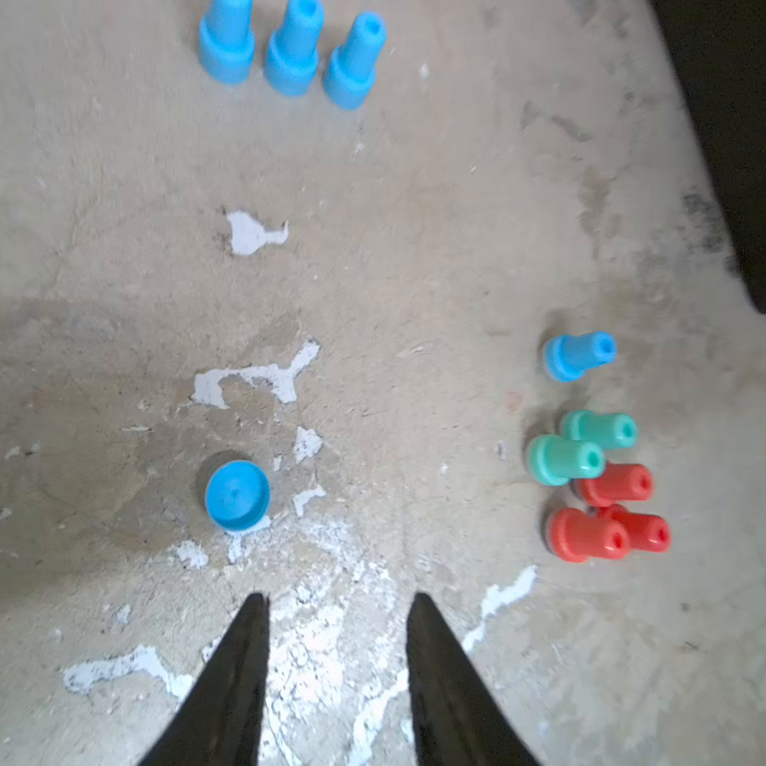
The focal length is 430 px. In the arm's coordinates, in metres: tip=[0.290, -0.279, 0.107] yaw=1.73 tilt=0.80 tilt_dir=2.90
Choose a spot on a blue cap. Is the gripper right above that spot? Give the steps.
Blue cap: at (237, 496)
Spot straight below the gripper: (257, 562)
Gap right in the image ≈ -0.010 m
Gap up in the image ≈ 0.025 m
Image right, in the arm's axes = (cos(yaw), sin(yaw)) = (cos(1.73), sin(1.73)) = (-0.159, 0.987)
Image up, in the arm's axes = (-sin(yaw), cos(yaw)) = (-0.987, -0.159)
Move = gap right * image right + gap up * image up = -0.010 * (-0.159, 0.987) + 0.025 * (-0.987, -0.159) = (-0.023, -0.014) m
New position = tip + move = (0.290, -0.279) + (-0.023, -0.014) = (0.267, -0.293) m
Length of the move = sqrt((-0.023)^2 + (-0.014)^2) = 0.027 m
Lined up (within 0.02 m)? 0.027 >= 0.02, so no
